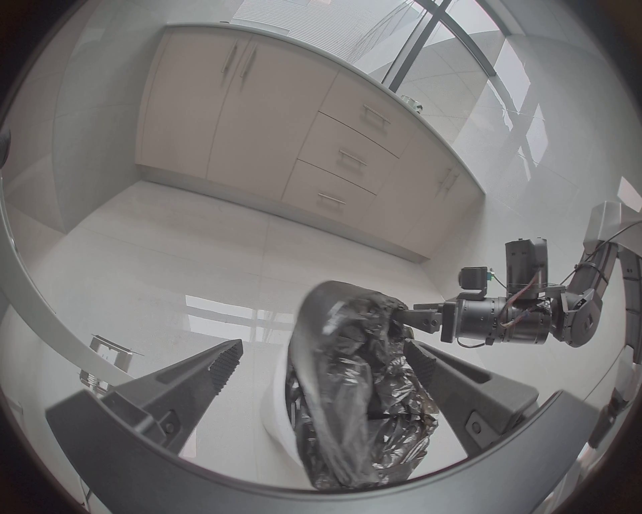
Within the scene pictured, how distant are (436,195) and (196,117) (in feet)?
4.256

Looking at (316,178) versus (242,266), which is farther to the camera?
(316,178)

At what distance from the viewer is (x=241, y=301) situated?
0.464 metres

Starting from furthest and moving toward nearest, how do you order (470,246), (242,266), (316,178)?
(470,246) > (316,178) > (242,266)

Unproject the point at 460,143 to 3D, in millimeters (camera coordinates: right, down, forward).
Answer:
(1242, -1016, 1101)

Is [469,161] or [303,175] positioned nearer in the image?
[303,175]

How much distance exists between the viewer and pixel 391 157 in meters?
0.737

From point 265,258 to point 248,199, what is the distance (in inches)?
15.06

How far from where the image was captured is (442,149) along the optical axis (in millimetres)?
712

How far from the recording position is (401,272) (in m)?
1.087

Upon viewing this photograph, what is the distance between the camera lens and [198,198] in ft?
2.362

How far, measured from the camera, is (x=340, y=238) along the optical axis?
1.058m

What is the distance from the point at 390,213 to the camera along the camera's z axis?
946 mm

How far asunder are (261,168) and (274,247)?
1.173 feet

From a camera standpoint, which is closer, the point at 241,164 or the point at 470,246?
the point at 241,164

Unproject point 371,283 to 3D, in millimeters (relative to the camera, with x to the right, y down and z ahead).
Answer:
(248, 129, 828)

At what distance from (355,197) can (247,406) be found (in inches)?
35.85

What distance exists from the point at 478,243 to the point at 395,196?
0.711 metres

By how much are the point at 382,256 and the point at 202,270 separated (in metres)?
1.034

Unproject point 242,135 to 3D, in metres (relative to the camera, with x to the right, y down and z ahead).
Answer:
(-0.324, -0.505, 0.587)

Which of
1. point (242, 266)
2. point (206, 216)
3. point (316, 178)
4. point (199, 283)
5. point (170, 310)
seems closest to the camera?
point (170, 310)

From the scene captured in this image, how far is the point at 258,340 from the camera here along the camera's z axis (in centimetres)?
40.3

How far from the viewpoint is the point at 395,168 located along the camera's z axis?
775 millimetres
